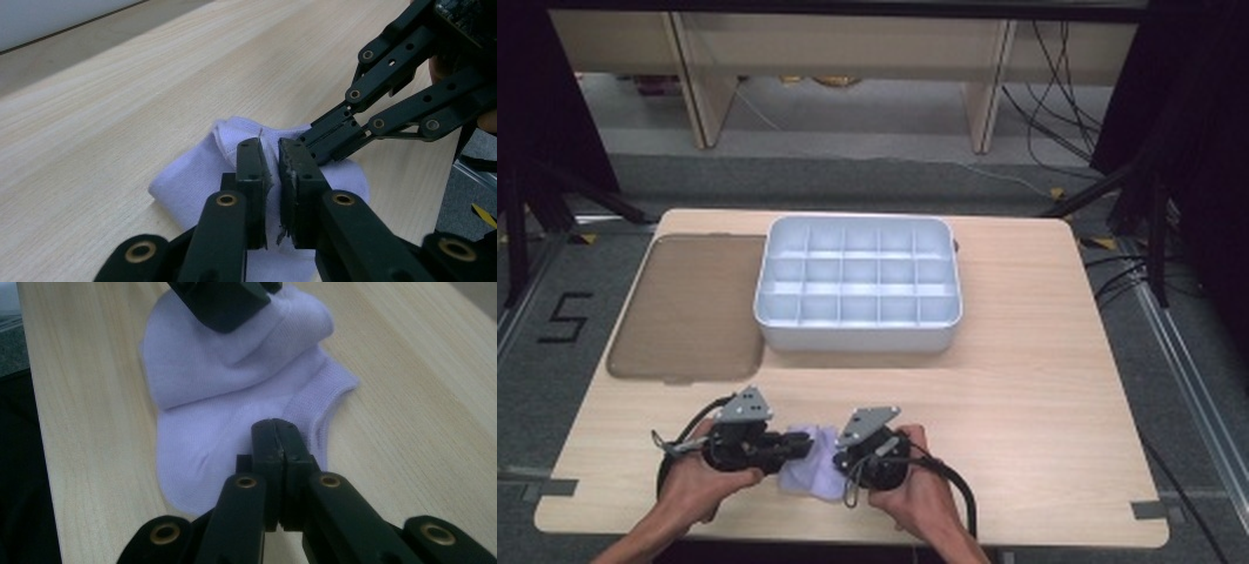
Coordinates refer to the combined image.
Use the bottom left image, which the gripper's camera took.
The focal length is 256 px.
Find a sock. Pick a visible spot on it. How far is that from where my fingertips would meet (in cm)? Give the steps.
Where the fingertips would meet: pixel (268, 437), depth ~ 11.2 cm
Sock: pixel (235, 375), depth ~ 10.6 cm
Forward = object depth - fingertip depth = 10.6 - 11.2 = -0.6 cm
Right of the fingertips ~ -1.4 cm
Down from the fingertips ~ -2.6 cm
Distance = sqrt(forward**2 + right**2 + down**2) = sqrt((-0.6)**2 + (-1.4)**2 + (-2.6)**2) = 3.0 cm
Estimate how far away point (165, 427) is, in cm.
11.0
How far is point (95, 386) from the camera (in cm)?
13.0
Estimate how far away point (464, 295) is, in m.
0.152
